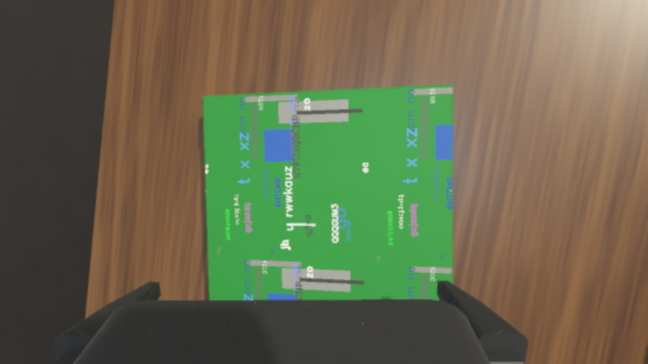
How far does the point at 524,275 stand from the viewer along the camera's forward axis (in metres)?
0.23

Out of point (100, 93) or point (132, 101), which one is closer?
point (132, 101)

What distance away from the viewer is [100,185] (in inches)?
10.87

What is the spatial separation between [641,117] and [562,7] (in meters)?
0.07

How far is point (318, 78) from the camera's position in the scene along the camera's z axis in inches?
9.53

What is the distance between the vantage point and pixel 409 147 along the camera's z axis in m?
0.21

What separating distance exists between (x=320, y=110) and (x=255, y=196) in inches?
2.19

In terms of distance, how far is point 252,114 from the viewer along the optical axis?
0.23 meters

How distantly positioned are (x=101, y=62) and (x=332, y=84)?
66.1 cm

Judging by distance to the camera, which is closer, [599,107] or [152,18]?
[599,107]

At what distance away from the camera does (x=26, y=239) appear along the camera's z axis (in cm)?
66.4

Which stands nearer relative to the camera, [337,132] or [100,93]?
[337,132]

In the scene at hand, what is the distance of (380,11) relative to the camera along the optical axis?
9.16 inches

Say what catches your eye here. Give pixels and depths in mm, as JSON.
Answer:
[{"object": "box", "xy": [329, 193], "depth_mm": 221}]

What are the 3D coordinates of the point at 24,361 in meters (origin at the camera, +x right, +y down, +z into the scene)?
(-0.472, 0.283, 0.697)

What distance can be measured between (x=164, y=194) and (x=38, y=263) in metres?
0.56

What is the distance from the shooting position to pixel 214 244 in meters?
0.24

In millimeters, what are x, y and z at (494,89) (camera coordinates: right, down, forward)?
(86, -47, 223)
